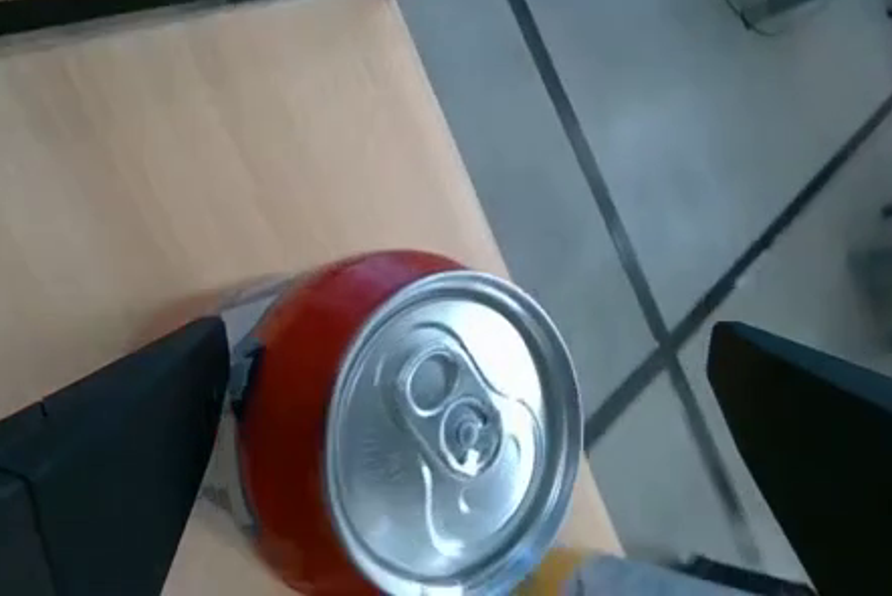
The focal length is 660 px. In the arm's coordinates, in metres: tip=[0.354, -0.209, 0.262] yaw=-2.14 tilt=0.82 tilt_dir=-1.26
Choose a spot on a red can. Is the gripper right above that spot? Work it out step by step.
Red can: pixel (442, 425)
Where the gripper would land: (479, 344)
Offset right in the image ≈ -0.008 m
Offset up in the image ≈ -0.013 m
Image right, in the arm's axes = (cos(yaw), sin(yaw)) = (cos(-2.14), sin(-2.14)) = (-0.539, -0.842)
Image up, in the arm's axes = (-sin(yaw), cos(yaw)) = (0.842, -0.539)
Move = offset right * image right + offset up * image up = -0.008 * (-0.539, -0.842) + (-0.013) * (0.842, -0.539) = (-0.007, 0.014) m
New position = tip + move = (0.354, -0.209) + (-0.007, 0.014) = (0.347, -0.195) m
Length of the move = sqrt((-0.007)^2 + 0.014^2) = 0.016 m
Lined up (within 0.02 m)? 0.016 < 0.02, so yes
